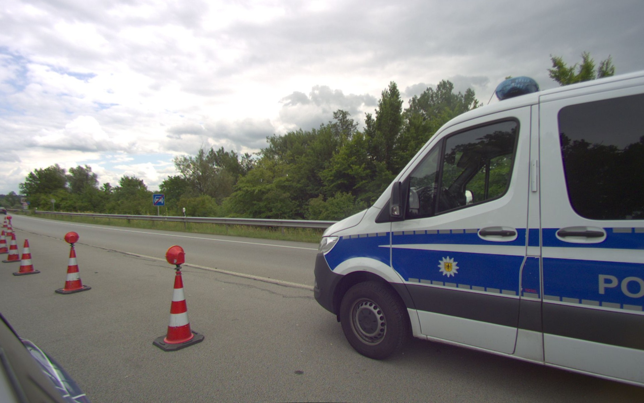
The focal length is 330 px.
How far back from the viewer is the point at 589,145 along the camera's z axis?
2158 millimetres

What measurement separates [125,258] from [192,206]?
17006 mm

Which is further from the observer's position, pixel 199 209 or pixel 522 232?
pixel 199 209

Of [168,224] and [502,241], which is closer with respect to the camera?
[502,241]

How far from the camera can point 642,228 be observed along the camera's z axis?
200cm

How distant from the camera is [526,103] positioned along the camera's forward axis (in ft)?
8.08

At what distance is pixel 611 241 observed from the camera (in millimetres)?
2103

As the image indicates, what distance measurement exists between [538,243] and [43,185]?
303ft

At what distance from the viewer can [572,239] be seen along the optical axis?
2217mm

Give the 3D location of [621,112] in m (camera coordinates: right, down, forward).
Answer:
(1.91, -0.54, 2.10)

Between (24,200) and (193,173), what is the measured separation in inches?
2180

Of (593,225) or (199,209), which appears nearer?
(593,225)

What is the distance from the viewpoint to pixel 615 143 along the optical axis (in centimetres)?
210

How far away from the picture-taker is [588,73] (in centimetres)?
225

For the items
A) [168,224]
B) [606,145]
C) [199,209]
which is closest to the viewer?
[606,145]

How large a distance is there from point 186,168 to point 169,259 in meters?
44.3

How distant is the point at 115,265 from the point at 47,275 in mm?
1434

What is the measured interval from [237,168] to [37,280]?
231 ft

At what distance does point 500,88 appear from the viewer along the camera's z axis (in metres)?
2.66

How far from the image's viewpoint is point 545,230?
2.33 m

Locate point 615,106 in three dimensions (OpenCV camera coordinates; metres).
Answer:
(1.88, -0.57, 2.10)

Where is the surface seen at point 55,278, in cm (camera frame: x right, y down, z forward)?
(-541, 157, 692)

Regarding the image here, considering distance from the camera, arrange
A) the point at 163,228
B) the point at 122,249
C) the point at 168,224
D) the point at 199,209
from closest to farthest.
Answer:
the point at 122,249 < the point at 163,228 < the point at 168,224 < the point at 199,209
